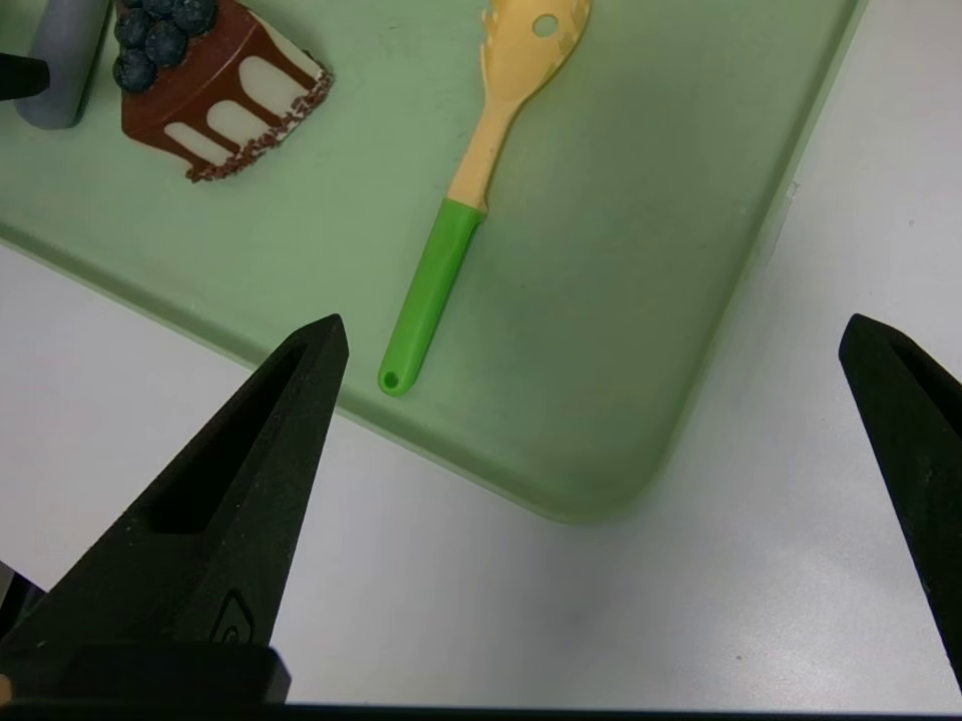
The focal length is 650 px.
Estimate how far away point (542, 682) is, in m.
0.24
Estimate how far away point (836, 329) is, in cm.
21.9
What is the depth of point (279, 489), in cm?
8.9
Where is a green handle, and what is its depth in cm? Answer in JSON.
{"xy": [461, 218], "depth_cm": 24.0}
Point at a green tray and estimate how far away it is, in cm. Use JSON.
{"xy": [656, 141], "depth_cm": 23.6}
